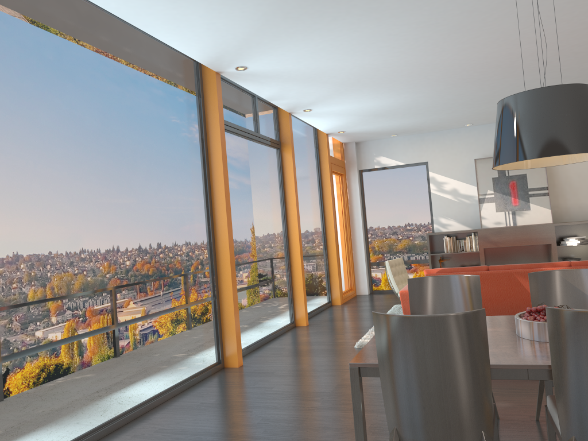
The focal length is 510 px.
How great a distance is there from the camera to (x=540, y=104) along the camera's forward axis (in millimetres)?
2456

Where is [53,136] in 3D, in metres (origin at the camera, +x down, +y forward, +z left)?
(-0.55, 3.51, 1.66)

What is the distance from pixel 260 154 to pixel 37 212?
3.87m

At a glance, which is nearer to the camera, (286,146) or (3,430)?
(3,430)

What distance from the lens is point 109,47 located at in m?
4.15

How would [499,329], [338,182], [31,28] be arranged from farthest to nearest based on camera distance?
[338,182], [31,28], [499,329]

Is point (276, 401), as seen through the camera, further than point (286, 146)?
No

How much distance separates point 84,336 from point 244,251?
108 inches

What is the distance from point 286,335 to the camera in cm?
683

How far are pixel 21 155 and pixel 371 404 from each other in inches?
119

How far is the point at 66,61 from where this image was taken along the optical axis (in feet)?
12.1

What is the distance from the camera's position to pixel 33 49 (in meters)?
3.41

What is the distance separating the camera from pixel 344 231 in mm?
10358

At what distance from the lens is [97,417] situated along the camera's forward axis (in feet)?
12.0

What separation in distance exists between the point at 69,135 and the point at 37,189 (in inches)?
20.2

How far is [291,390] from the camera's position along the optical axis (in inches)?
173

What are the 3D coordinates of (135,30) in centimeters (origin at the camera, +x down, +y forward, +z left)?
(-165, 451, 140)

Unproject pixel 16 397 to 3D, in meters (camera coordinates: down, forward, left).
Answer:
(1.09, 3.06, 1.67)

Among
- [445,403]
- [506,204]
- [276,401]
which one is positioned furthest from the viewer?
[506,204]

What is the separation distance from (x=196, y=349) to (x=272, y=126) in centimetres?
363

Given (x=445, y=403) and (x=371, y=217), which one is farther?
(x=371, y=217)

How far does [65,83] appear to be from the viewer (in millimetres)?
3662

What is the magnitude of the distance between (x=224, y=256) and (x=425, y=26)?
300 cm
